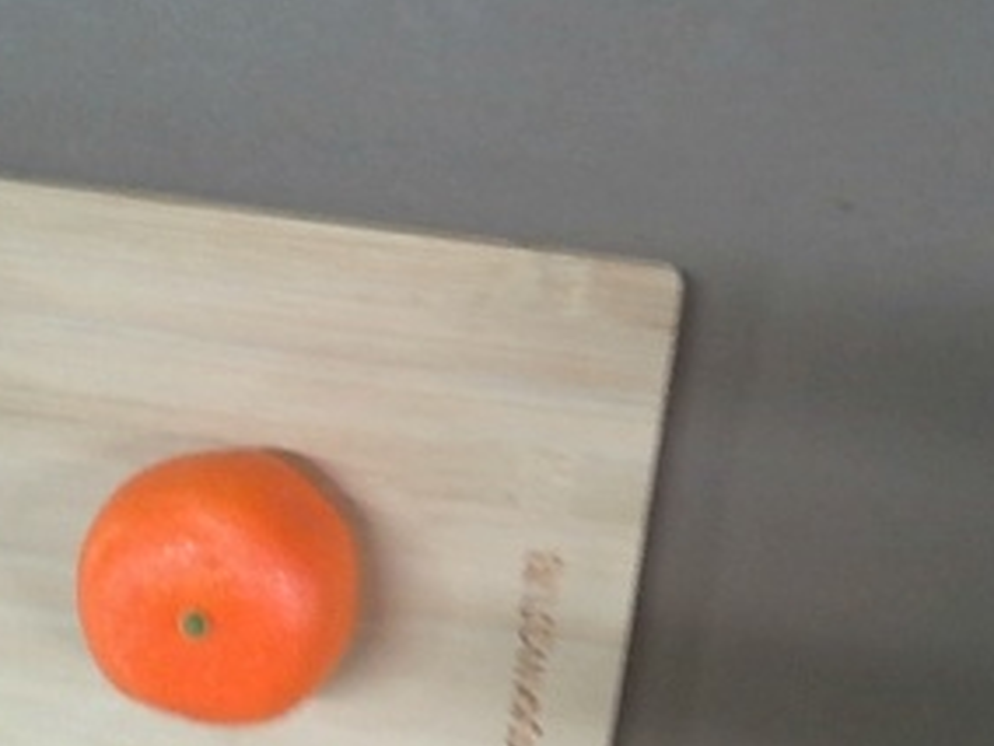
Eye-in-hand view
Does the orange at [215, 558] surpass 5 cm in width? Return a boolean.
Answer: True
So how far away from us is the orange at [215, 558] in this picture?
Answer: Approximately 13.5 in
